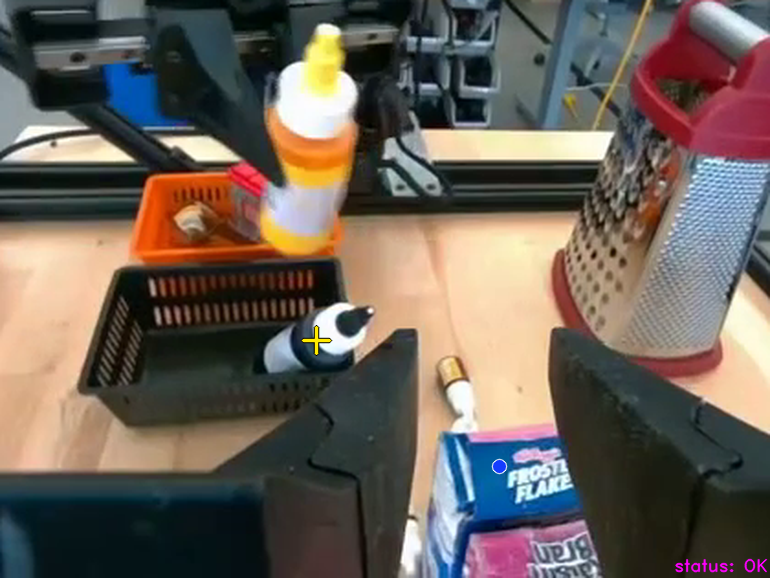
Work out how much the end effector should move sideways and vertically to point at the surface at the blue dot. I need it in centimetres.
1.9 right, 10.3 down
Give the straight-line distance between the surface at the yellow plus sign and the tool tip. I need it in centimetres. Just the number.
24.3
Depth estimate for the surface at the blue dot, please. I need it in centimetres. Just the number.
22.9
